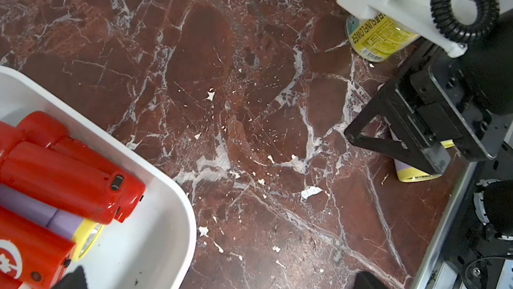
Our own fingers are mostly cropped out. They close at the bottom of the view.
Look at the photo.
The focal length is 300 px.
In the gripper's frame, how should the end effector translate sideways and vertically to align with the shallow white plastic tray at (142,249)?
To center the shallow white plastic tray at (142,249) on the tool axis, the gripper moves 74 millimeters to the left and 150 millimeters down.
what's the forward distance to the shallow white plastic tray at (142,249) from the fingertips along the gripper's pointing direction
The shallow white plastic tray at (142,249) is 142 millimeters ahead.
